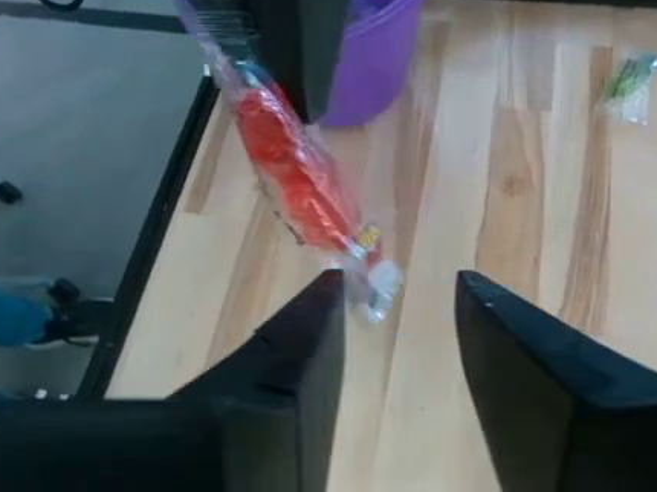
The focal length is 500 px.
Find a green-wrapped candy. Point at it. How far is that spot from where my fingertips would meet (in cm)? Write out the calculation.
Where the fingertips would meet: at (413, 299), depth ≈ 10.9 cm
Green-wrapped candy: at (631, 78), depth ≈ 37.0 cm
Forward = object depth − fingertip depth = 37.0 − 10.9 = 26.1 cm
Right of the fingertips ≈ 18.9 cm
Down from the fingertips ≈ -12.0 cm
Straight-line distance = √(forward² + right² + down²) = √(26.1² + 18.9² + (-12.0)²) = 34.4 cm
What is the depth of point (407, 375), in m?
0.32
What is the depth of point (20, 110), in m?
1.55
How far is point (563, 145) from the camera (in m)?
0.37
